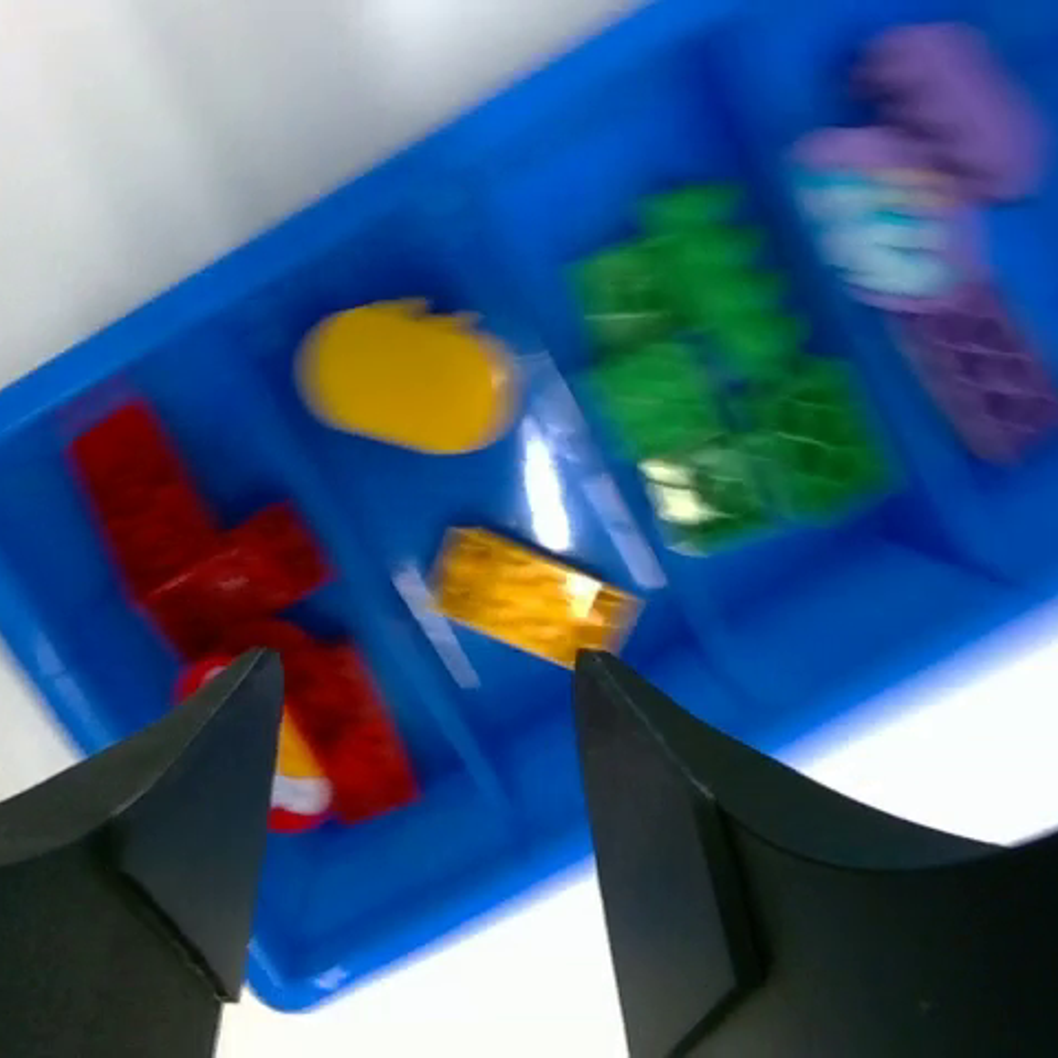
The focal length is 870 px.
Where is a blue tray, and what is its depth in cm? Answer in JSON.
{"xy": [785, 629], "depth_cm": 28.9}
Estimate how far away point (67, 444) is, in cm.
29.2
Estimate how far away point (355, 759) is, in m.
0.309
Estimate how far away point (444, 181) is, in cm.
23.1
